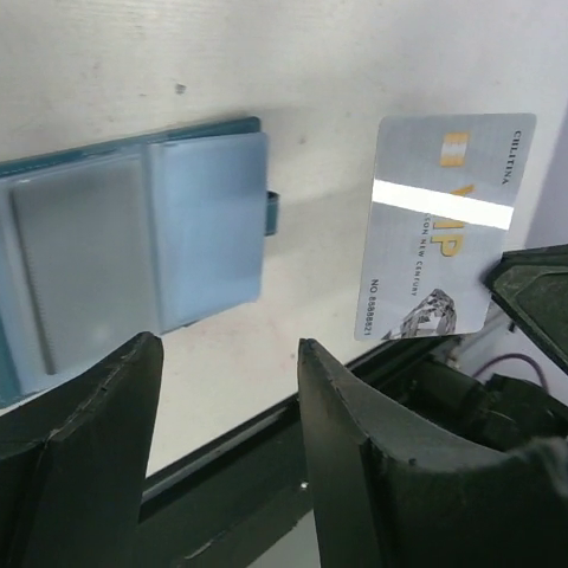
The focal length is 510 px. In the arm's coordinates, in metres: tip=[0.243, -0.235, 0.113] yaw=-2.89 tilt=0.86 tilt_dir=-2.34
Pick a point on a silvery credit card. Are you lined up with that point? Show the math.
Silvery credit card: pixel (451, 159)
Spot straight below the gripper: (72, 255)
Offset right in the picture ≈ 0.081 m
Offset up in the picture ≈ 0.045 m
Picture right, in the arm's axes = (cos(yaw), sin(yaw)) = (cos(-2.89), sin(-2.89)) = (-0.969, -0.249)
Picture up, in the arm's axes = (-sin(yaw), cos(yaw)) = (0.249, -0.969)
Move = offset right × picture right + offset up × picture up = 0.081 × (-0.969, -0.249) + 0.045 × (0.249, -0.969) = (-0.067, -0.064) m
Goal = tip + move = (0.243, -0.235) + (-0.067, -0.064) = (0.176, -0.299) m
Distance to move = √((-0.067)² + (-0.064)²) = 0.093 m
Lined up (within 0.02 m)? 0.093 ≥ 0.02, so no
